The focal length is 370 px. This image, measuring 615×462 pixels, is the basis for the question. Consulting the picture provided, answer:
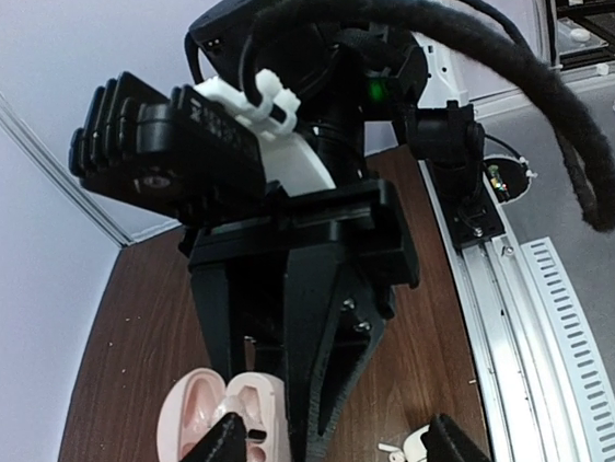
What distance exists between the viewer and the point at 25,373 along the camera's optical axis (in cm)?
52.1

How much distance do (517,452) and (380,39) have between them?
357 mm

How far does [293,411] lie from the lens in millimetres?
111

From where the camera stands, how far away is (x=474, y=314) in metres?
0.368

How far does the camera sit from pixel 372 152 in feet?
2.191

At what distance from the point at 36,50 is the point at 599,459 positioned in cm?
100.6

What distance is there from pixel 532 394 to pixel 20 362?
2.618 feet

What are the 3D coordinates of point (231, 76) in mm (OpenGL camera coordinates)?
(-37, 74, -165)

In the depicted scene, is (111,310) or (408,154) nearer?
(408,154)

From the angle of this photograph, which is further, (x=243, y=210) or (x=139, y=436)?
(x=139, y=436)

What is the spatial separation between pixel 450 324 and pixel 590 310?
0.158m

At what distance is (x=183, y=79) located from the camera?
59.0 centimetres

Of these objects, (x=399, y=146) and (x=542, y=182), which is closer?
(x=542, y=182)

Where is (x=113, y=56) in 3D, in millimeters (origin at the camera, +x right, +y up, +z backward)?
(-351, 312, -551)

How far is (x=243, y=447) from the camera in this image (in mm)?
90

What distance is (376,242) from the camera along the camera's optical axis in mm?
140

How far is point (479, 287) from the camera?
0.382m

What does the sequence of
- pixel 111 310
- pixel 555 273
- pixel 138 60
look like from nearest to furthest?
pixel 555 273, pixel 138 60, pixel 111 310

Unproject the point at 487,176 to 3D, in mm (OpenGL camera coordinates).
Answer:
(254, 79, -476)

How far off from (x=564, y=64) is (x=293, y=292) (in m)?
0.755

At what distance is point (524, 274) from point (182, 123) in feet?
1.316

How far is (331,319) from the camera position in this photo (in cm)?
12.0

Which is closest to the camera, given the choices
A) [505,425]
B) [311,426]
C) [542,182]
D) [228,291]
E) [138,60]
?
[311,426]
